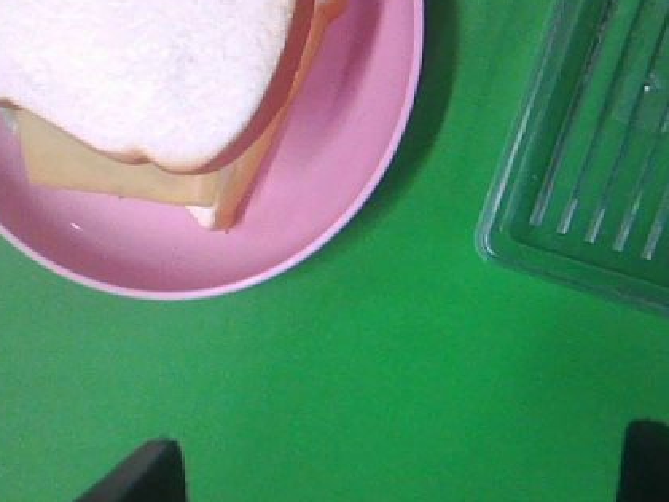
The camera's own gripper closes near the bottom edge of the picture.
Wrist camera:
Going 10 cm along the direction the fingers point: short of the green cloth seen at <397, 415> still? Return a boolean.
true
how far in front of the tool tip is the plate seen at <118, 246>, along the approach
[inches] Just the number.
8.6
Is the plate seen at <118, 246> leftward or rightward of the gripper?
left
